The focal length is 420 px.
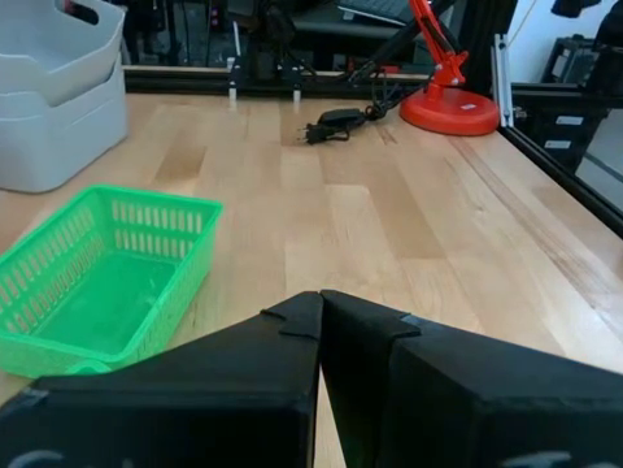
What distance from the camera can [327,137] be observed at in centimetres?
56.1

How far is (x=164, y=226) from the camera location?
32.7cm

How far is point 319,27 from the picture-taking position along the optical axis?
0.87 meters

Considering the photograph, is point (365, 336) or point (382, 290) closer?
point (365, 336)

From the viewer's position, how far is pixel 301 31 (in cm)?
88.8

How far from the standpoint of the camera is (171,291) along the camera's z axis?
243mm

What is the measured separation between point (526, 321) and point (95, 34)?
522 millimetres

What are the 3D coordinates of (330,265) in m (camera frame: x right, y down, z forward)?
(0.015, 0.027, 0.353)

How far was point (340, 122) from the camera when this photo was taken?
560 mm

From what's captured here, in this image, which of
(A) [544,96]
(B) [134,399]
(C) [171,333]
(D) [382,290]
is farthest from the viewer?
(A) [544,96]

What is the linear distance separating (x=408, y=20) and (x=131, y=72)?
533 mm

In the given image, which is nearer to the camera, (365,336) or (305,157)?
(365,336)

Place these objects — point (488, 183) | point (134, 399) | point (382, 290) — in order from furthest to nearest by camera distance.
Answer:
1. point (488, 183)
2. point (382, 290)
3. point (134, 399)

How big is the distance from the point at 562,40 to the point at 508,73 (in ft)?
5.94

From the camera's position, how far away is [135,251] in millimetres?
341

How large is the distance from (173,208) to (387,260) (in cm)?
18.3

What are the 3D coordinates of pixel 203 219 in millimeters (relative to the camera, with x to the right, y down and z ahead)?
(-84, -11, 317)

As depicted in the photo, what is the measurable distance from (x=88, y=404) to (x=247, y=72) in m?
0.72

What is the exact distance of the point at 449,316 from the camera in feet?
1.03

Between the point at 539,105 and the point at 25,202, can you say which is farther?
the point at 539,105

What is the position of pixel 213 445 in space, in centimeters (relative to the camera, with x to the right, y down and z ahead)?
(-0.9, 2.0, 3.8)

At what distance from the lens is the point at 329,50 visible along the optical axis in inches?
35.14

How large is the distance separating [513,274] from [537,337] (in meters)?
0.07
